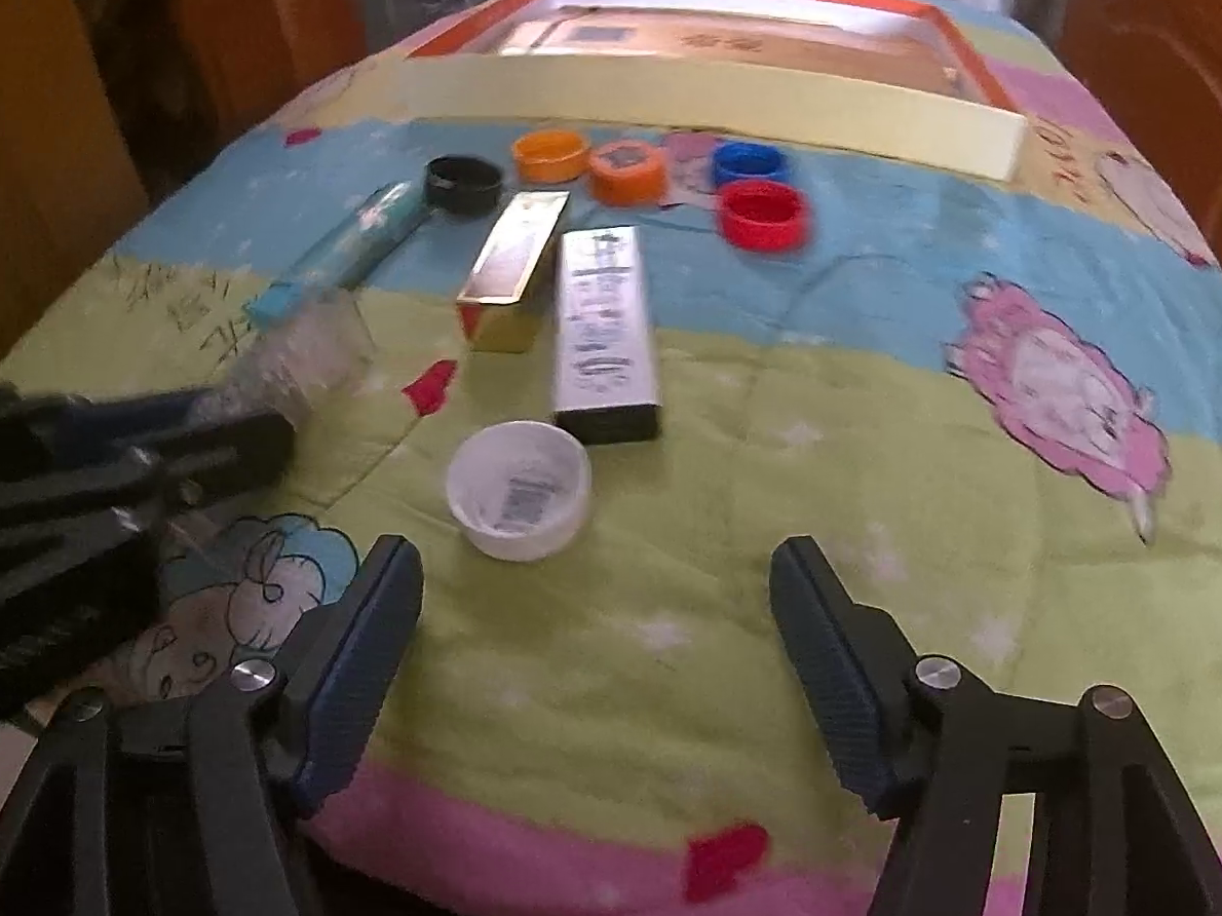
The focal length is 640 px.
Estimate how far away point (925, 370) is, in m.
0.160
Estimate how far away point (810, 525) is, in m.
0.132
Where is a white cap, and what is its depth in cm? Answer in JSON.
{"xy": [520, 487], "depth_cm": 14.1}
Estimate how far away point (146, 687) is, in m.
0.108
